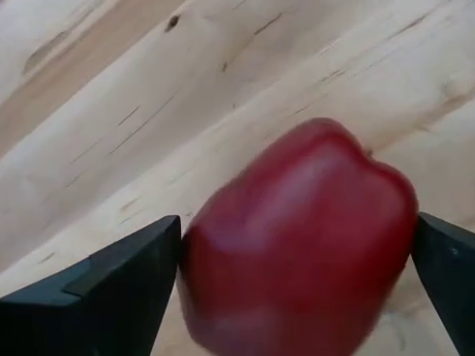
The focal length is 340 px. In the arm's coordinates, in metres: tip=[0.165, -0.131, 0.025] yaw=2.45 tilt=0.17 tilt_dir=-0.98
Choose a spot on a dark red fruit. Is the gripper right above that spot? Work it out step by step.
Dark red fruit: pixel (296, 238)
Where the gripper would land: (301, 229)
Gap right in the picture ≈ 0.000 m
Gap up in the picture ≈ 0.005 m (measured parallel to the ground, though from here the point appears below the landing spot)
Picture right, in the arm's axes = (cos(yaw), sin(yaw)) = (cos(2.45), sin(2.45)) = (-0.770, 0.638)
Picture up, in the arm's axes = (-sin(yaw), cos(yaw)) = (-0.638, -0.770)
Move = gap right * picture right + gap up * picture up = 0.000 * (-0.770, 0.638) + 0.005 * (-0.638, -0.770) = (-0.003, -0.004) m
Goal = tip + move = (0.165, -0.131) + (-0.003, -0.004) = (0.162, -0.135) m
Length of the move = sqrt((-0.003)^2 + (-0.004)^2) = 0.005 m
Lined up (within 0.02 m)? 0.005 < 0.02, so yes
